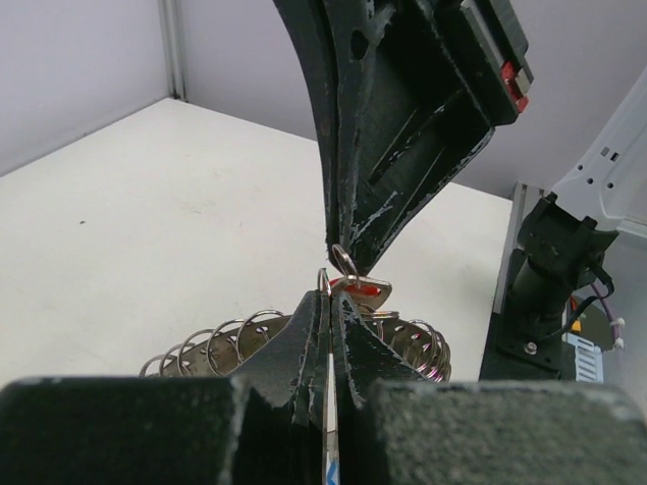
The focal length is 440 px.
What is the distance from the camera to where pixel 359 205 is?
166 mm

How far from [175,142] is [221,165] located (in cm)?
11.0

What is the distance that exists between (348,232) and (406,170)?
0.035 metres

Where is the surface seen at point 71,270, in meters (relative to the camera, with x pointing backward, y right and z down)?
(-0.519, -0.293, 0.033)

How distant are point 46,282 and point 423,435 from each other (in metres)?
0.568

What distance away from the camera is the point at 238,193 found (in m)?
0.669

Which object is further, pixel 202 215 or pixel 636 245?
pixel 636 245

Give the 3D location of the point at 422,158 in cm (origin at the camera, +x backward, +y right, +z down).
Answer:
(-17.6, 4.0, -3.4)

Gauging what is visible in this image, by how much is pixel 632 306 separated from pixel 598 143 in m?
0.270

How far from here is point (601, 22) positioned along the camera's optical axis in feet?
1.972

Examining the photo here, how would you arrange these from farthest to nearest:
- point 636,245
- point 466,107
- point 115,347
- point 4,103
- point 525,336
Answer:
point 636,245, point 4,103, point 525,336, point 115,347, point 466,107

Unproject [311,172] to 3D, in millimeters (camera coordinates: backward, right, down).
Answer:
(-731, -20, -114)

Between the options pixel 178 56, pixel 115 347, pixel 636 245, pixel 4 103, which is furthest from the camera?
pixel 178 56

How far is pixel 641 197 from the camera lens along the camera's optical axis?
2.301 ft

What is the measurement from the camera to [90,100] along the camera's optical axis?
738 millimetres

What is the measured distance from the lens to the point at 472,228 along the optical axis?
65.9 cm

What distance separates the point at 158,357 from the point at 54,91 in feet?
1.580

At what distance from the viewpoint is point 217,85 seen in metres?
0.890

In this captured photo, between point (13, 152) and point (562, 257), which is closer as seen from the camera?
point (562, 257)

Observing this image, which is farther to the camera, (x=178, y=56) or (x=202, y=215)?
(x=178, y=56)

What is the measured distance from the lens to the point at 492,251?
2.035 ft

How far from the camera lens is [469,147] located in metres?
0.176

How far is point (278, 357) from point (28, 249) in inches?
22.26
